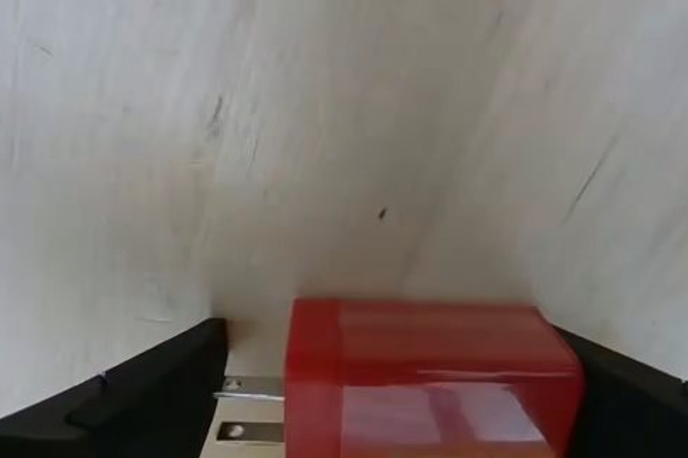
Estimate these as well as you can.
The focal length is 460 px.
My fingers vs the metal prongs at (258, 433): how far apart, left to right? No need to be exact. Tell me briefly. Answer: Just about 3 cm left.
